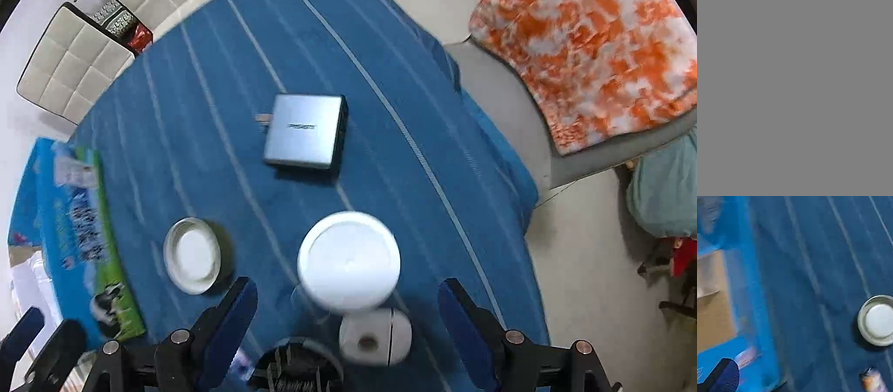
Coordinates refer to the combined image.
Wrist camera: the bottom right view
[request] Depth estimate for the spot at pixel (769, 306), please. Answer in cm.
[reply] 30.3 cm
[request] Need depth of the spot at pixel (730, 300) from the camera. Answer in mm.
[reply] 306 mm
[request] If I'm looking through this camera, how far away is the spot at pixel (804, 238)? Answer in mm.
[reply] 323 mm
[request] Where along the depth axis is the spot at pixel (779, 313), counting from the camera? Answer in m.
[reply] 0.300 m
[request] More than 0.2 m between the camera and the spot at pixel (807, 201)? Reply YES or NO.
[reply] YES
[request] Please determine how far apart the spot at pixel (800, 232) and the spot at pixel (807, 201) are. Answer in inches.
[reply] 2.4 in
